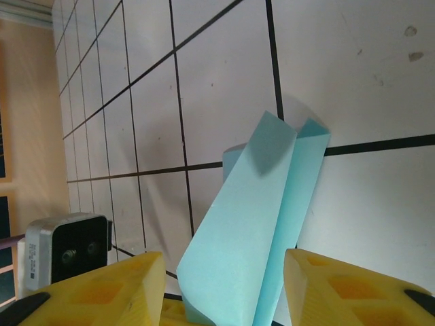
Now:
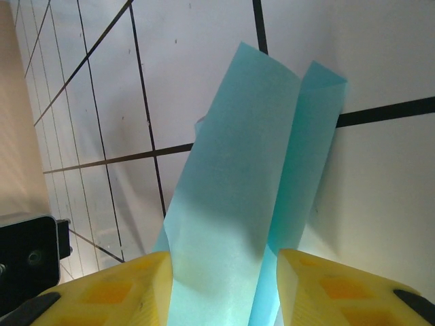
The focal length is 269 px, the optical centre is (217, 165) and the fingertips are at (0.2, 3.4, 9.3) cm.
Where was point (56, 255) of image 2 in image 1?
[106, 247]
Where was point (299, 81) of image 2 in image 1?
[298, 133]
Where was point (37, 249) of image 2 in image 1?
[94, 241]
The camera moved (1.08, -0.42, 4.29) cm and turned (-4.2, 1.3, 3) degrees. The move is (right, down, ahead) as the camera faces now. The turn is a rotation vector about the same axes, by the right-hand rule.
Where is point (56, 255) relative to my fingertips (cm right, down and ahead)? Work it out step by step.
Same point in image 1: (106, 247)
Lens distortion: small
With the camera's turn undone = (106, 247) rotated by (4.2, -1.3, -3) degrees = (105, 232)
Disparity in x = 105 - 56 = 49 px
Pixels from centre = 105 - 217 = -112 px
Depth = (focal length * move right - pixels from centre * move ahead) / disparity = (269 * 1.08 - (-112) * 4.29) / 49 = (290.52 - (-480.48)) / 49 = 771 / 49 = 15.7 cm
Right of the camera = (x - centre x) * depth / focal length = (56 - 217) * 15.7 / 269 = -9.4 cm
Down from the camera = (y - centre y) * depth / focal length = (255 - 165) * 15.7 / 269 = 5.3 cm
From the fingertips = (right, down, depth) - fingertips = (-9.4, 5.3, 15.7) - (0.2, 3.4, 9.3) = (-9.6, 1.9, 6.4) cm
Between the fingers? no
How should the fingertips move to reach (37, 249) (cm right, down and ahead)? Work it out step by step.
Same point in image 1: (94, 241)
Lens distortion: small
With the camera's turn undone = (94, 241) rotated by (4.2, -1.3, -3) degrees = (93, 227)
Disparity in x = 93 - 37 = 56 px
Pixels from centre = 93 - 217 = -124 px
Depth = (focal length * move right - pixels from centre * move ahead) / disparity = (269 * 1.08 - (-124) * 4.29) / 56 = (290.52 - (-531.96)) / 56 = 822.48 / 56 = 14.7 cm
Right of the camera: about -10.0 cm
Down from the camera: about 4.6 cm
From the fingertips = (right, down, depth) - fingertips = (-10.0, 4.6, 14.7) - (0.2, 3.4, 9.3) = (-10.2, 1.2, 5.4) cm
Between the fingers? no
